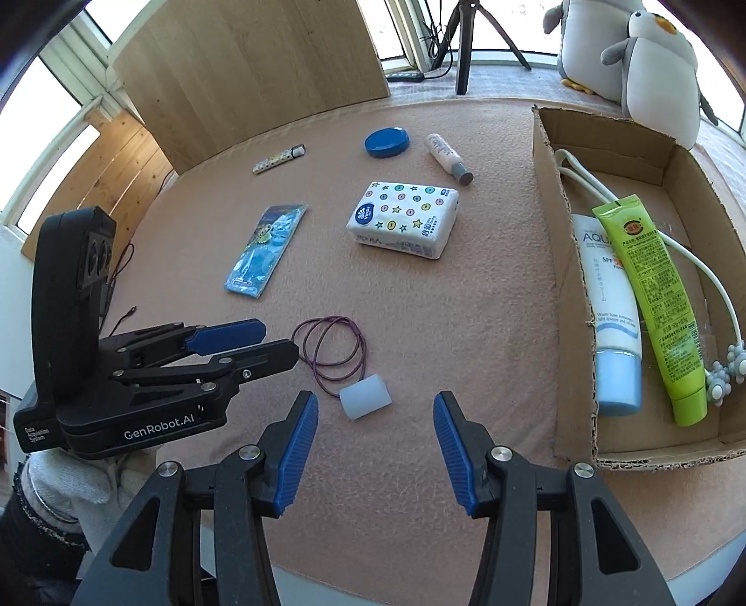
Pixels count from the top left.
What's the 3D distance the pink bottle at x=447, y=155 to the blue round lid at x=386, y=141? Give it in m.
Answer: It comes to 0.082 m.
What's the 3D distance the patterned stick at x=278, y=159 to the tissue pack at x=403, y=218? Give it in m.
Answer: It comes to 0.258 m.
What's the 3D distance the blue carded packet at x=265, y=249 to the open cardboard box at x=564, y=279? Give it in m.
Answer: It comes to 0.258 m.
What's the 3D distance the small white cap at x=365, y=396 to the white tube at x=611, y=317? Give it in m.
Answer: It comes to 0.154 m.
